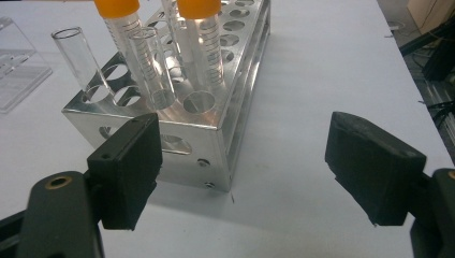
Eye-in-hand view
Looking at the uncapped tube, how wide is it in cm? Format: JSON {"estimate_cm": 1.5}
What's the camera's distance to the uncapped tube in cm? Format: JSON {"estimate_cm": 13.4}
